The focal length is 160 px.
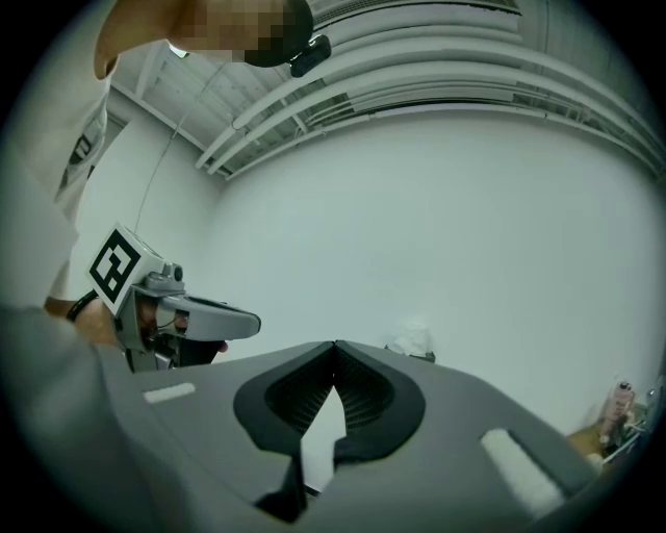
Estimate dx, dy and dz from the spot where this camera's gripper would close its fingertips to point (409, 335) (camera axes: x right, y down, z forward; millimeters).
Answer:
(252, 182, 354)

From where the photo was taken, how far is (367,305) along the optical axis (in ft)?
2.123

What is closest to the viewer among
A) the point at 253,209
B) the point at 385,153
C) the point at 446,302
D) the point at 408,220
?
the point at 446,302

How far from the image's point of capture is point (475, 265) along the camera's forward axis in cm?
50.7

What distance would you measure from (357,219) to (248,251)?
87.3cm

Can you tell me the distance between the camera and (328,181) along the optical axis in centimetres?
98.1

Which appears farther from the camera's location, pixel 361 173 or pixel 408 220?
pixel 361 173

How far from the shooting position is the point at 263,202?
1.247m

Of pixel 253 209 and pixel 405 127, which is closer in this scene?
pixel 405 127

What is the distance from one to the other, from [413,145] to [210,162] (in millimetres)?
2456

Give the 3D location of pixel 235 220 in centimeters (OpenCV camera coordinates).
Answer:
(-99.7, -44.3, 140.3)

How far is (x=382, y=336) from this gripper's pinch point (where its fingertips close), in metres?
0.570

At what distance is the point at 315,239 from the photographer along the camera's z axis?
0.870 metres

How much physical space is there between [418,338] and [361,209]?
2.141 feet

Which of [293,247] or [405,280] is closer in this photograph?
[405,280]

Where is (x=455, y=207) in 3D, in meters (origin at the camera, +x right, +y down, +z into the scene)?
(0.557, -0.261, 0.599)

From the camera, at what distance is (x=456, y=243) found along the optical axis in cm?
56.2

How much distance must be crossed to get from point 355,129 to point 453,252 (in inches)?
48.19

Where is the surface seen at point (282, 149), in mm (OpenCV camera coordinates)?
(-521, -1150, 1328)

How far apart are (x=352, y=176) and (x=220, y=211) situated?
1.782m

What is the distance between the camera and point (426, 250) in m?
0.609

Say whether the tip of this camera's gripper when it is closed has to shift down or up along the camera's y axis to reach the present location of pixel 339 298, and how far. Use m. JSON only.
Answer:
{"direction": "down", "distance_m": 0.104}

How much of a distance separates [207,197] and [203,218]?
0.323 meters

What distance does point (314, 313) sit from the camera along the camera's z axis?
739mm

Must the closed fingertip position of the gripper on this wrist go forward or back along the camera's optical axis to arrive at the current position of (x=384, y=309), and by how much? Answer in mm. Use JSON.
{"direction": "forward", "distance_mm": 507}

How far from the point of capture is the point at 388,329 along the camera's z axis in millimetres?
584

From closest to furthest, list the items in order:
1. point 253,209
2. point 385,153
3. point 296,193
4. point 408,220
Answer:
1. point 408,220
2. point 385,153
3. point 296,193
4. point 253,209
